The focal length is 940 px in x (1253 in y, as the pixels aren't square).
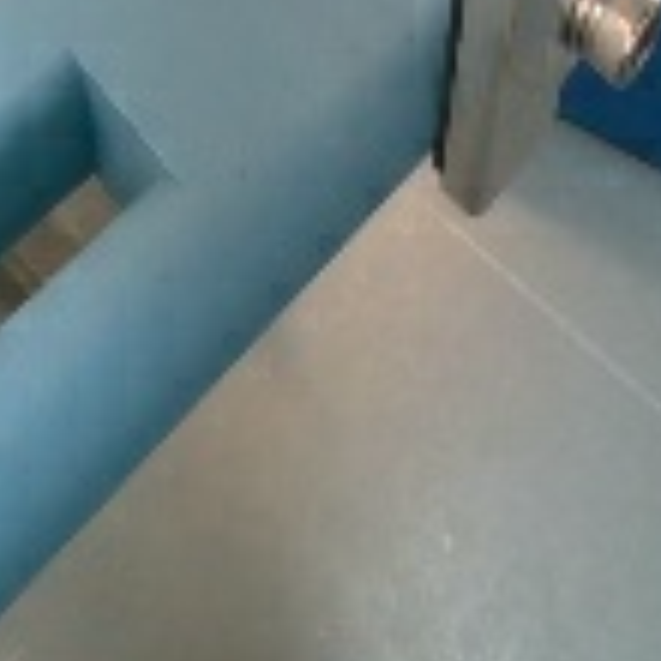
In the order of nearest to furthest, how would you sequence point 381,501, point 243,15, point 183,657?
point 243,15
point 183,657
point 381,501

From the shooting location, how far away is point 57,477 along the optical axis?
0.339 feet

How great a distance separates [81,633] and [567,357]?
0.171 m

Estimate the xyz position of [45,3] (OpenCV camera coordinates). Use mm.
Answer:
(-39, -34, 124)

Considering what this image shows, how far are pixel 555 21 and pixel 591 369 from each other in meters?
0.222

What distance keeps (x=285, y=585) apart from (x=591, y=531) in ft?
0.313

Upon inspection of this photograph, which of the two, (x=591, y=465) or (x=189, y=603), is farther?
(x=591, y=465)

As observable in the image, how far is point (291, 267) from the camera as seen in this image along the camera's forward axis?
0.117 meters

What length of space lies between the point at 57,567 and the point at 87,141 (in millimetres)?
183

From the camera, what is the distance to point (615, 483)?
0.306 meters

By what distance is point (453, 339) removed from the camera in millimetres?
327

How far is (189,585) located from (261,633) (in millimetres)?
24

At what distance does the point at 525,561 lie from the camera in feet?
0.964

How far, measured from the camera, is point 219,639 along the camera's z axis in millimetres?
280

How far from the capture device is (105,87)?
4.67 inches

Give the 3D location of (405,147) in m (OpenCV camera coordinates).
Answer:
(0.010, -0.019, 0.127)

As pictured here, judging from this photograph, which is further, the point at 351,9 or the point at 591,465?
the point at 591,465

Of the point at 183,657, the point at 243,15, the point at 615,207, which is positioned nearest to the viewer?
the point at 243,15

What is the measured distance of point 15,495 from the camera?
10.1 cm

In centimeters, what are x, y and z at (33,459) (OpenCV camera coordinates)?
(-3.2, 1.0, 10.2)

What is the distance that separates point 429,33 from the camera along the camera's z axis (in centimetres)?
12.6

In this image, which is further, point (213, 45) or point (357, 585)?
point (357, 585)
